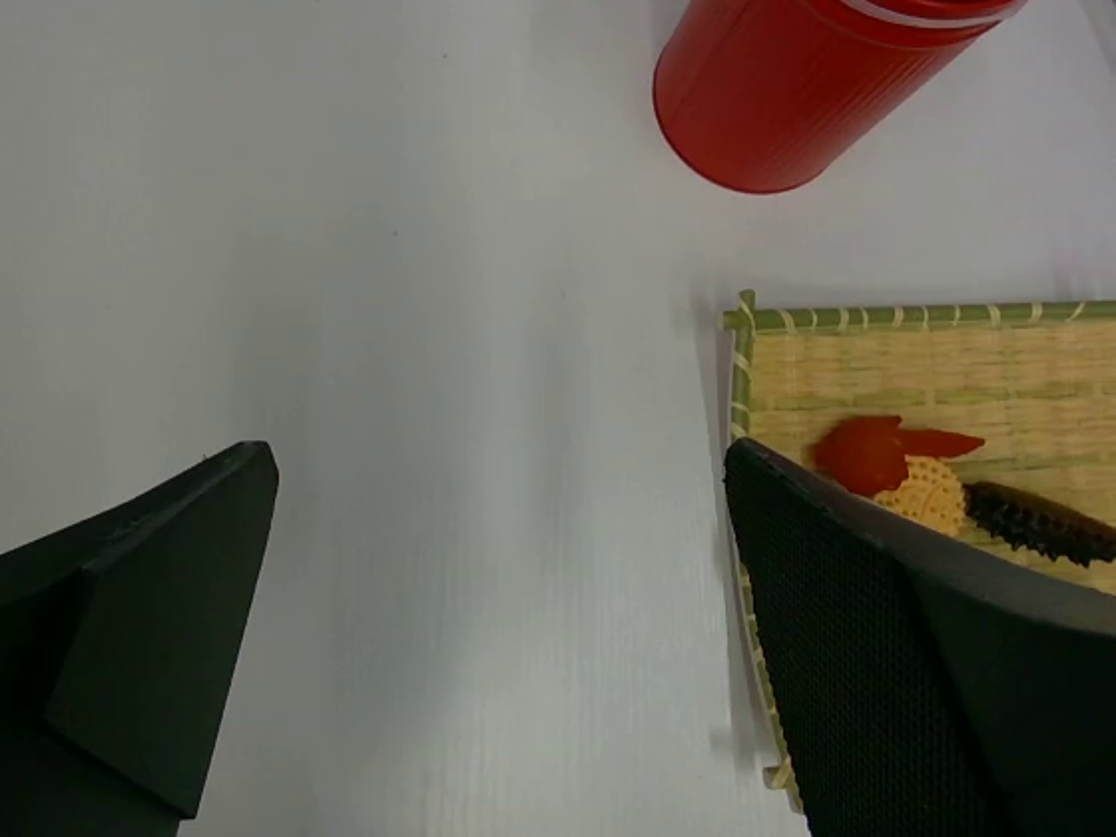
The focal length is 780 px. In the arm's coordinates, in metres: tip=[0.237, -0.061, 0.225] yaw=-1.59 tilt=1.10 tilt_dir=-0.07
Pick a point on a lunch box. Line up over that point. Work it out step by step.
Lunch box: at (857, 20)
Spot straight below the gripper: (453, 508)
Gap right in the picture ≈ 0.132 m
Gap up in the picture ≈ 0.158 m
Picture right, in the arm's axes = (cos(yaw), sin(yaw)) = (cos(-1.59), sin(-1.59)) = (-0.019, -1.000)
Picture up, in the arm's axes = (-sin(yaw), cos(yaw)) = (1.000, -0.019)
Move = gap right · picture right + gap up · picture up = 0.132 · (-0.019, -1.000) + 0.158 · (1.000, -0.019) = (0.155, -0.135) m
Goal = tip + move = (0.237, -0.061) + (0.155, -0.135) = (0.392, -0.196) m
Length of the move = √(0.155² + (-0.135)²) = 0.206 m
Lined up before moving (within 0.02 m)? 0.206 ≥ 0.02, so no
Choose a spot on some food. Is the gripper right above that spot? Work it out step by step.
Food: at (877, 449)
Spot straight below the gripper: (453, 508)
Gap right in the picture ≈ 0.191 m
Gap up in the picture ≈ 0.025 m
Picture right, in the arm's axes = (cos(yaw), sin(yaw)) = (cos(-1.59), sin(-1.59)) = (-0.019, -1.000)
Picture up, in the arm's axes = (-sin(yaw), cos(yaw)) = (1.000, -0.019)
Move = gap right · picture right + gap up · picture up = 0.191 · (-0.019, -1.000) + 0.025 · (1.000, -0.019) = (0.021, -0.191) m
Goal = tip + move = (0.237, -0.061) + (0.021, -0.191) = (0.258, -0.252) m
Length of the move = √(0.021² + (-0.191)²) = 0.192 m
Lined up (within 0.02 m)? 0.192 ≥ 0.02, so no
